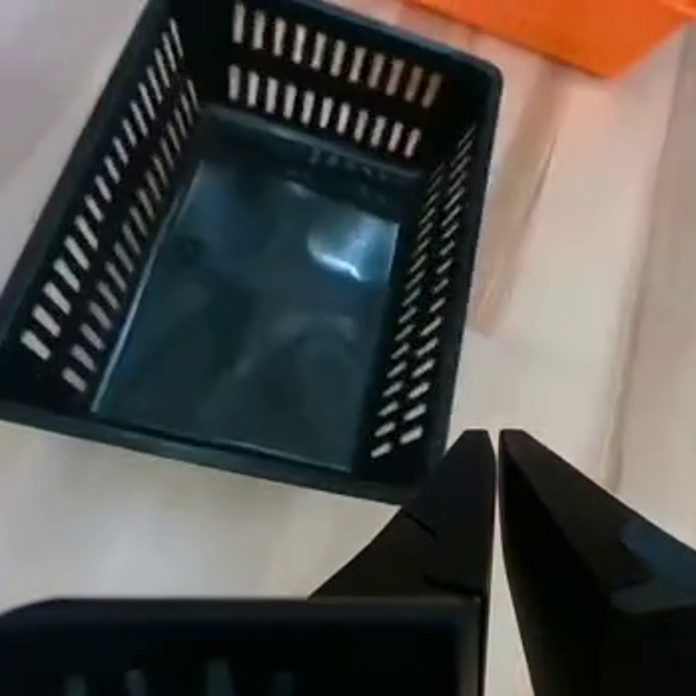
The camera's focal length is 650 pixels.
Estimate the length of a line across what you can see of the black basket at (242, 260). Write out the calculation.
Actual span ≈ 11.5 cm
Edges: (56, 187), (470, 280)
Apparent span = √((470 - 56)² + (280 - 187)²) = 424 px
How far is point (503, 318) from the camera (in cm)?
25.1
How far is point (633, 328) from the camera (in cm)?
26.9
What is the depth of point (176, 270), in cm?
21.9
